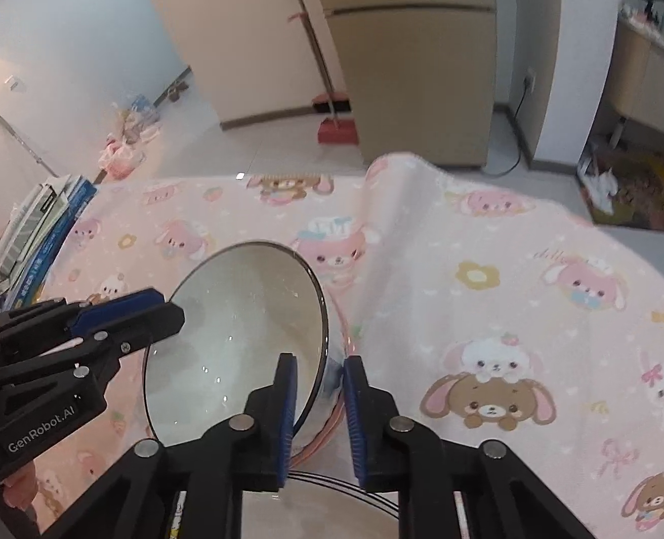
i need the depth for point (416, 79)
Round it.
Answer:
~0.85 m
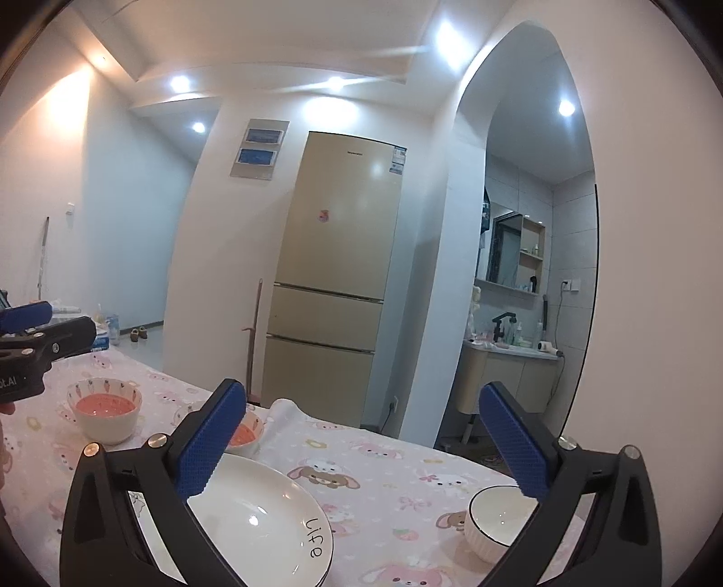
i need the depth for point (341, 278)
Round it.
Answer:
~1.26 m
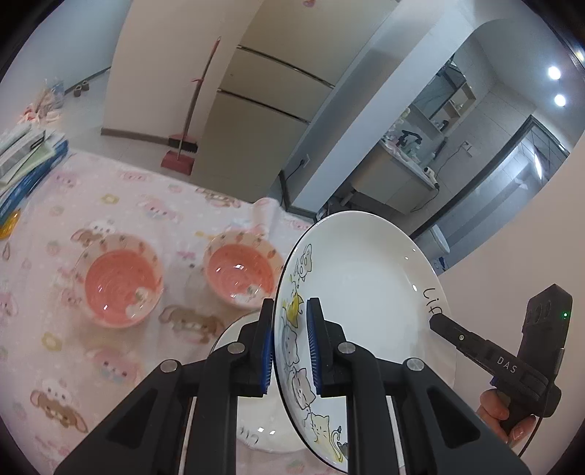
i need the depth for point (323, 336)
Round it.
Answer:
~0.09 m
